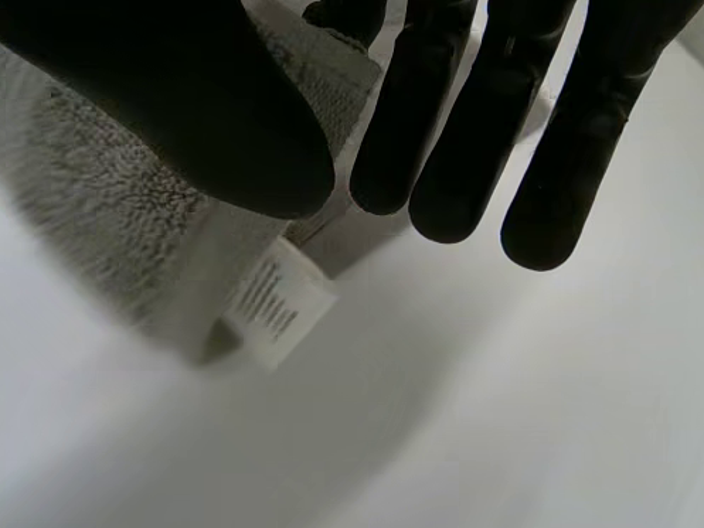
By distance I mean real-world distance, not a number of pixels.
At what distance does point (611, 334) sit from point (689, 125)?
256 mm

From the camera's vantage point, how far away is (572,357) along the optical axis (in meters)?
0.371

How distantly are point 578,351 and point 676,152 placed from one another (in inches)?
9.47

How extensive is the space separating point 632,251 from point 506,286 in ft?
0.405

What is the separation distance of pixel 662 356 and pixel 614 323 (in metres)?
0.042

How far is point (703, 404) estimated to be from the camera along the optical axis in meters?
0.386

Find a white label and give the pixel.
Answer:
(276, 305)

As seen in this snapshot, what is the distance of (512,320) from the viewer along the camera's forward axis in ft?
1.218

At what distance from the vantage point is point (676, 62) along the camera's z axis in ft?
1.806

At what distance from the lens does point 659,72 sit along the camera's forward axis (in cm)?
53.3

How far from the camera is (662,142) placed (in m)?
0.490

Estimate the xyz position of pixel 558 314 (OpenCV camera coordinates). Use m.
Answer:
(0.143, 0.035, 0.383)

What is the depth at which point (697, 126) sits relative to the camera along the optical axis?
0.515 m

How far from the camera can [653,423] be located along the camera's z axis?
14.48 inches

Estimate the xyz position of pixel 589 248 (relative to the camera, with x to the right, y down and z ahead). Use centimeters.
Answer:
(17.9, -1.2, 41.5)
